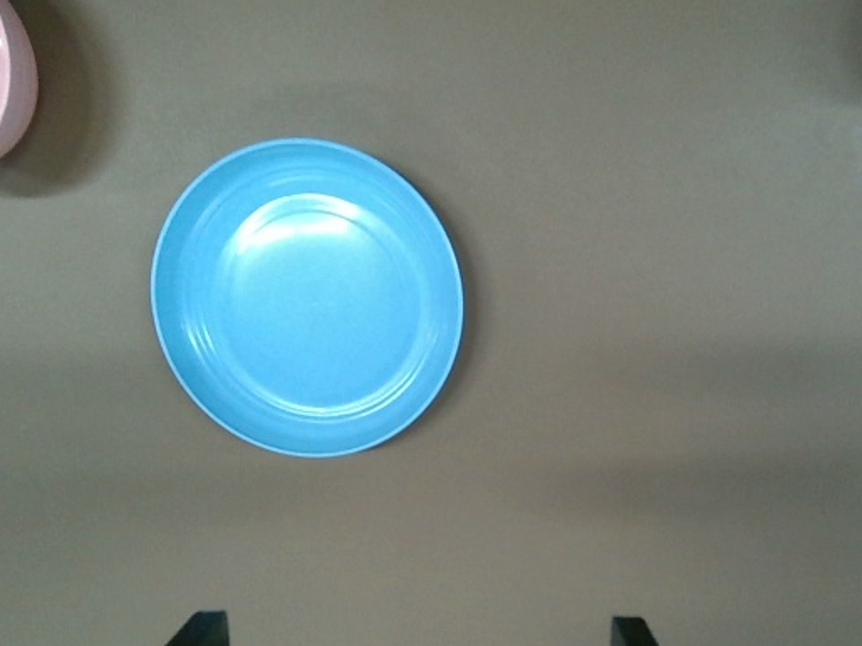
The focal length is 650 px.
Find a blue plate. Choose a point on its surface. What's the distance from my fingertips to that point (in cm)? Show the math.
Where the fingertips would meet: pixel (426, 631), depth: about 16.4 cm
Blue plate: pixel (309, 296), depth: about 42.7 cm
Forward = object depth - fingertip depth = 42.7 - 16.4 = 26.3 cm
Right of the fingertips: about -9.4 cm
Down from the fingertips: about -12.5 cm
Distance = sqrt(forward^2 + right^2 + down^2) = sqrt(26.3^2 + (-9.4)^2 + (-12.5)^2) = 30.6 cm
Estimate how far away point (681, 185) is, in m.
0.401
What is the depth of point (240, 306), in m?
0.431
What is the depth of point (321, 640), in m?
0.487
